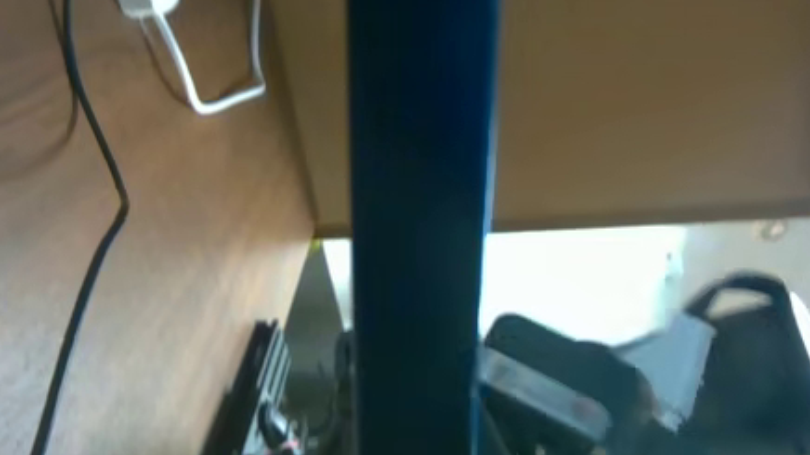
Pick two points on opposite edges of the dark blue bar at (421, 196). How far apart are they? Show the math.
Actual size ~ 1.3 cm
Endpoints: (353, 196), (491, 196)
Apparent size = 491 - 353 = 138 px
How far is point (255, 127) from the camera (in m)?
0.70
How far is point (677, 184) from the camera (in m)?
0.89
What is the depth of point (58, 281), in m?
0.34
